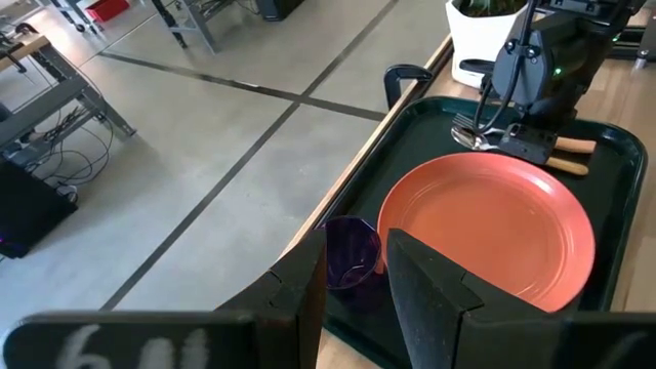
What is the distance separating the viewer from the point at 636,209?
0.395 m

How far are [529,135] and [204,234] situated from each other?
1.676 metres

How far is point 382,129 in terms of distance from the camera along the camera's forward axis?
611 millimetres

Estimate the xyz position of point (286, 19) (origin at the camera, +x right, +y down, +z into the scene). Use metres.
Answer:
(-0.431, -1.650, 3.256)

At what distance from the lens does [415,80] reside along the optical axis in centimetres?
67.2

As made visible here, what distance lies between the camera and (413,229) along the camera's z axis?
0.474 meters

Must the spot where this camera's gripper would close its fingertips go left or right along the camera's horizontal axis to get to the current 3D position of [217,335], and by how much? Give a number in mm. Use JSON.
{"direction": "left", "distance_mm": 22}

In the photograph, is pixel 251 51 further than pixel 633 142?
Yes

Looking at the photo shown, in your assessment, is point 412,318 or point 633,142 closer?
point 412,318

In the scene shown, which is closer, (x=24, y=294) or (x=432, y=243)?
(x=432, y=243)

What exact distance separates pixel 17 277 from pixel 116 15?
14.098ft

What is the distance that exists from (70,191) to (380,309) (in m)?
2.749

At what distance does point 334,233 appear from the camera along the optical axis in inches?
15.87

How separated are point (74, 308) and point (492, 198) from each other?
6.963ft

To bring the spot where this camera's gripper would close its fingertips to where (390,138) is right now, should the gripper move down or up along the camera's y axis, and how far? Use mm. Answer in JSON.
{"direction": "up", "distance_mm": 106}

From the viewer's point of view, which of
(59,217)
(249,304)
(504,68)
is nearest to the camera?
(249,304)

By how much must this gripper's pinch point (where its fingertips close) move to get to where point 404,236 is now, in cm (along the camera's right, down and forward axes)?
(1.2, -0.4, -1.0)

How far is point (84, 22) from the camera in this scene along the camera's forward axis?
4302 millimetres

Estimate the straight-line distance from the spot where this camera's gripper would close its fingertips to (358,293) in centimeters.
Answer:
27.3

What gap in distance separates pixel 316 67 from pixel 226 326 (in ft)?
8.822

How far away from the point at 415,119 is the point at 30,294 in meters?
2.384

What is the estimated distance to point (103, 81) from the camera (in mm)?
3592

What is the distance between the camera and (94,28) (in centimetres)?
446.9

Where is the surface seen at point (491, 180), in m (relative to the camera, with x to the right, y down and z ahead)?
(0.235, -0.009, 0.482)

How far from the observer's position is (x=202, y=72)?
305.5 cm

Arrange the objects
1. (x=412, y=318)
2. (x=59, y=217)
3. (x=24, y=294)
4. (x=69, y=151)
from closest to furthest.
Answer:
(x=412, y=318) → (x=24, y=294) → (x=59, y=217) → (x=69, y=151)

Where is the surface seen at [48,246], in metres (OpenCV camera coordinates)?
(-1.809, 0.380, 2.108)
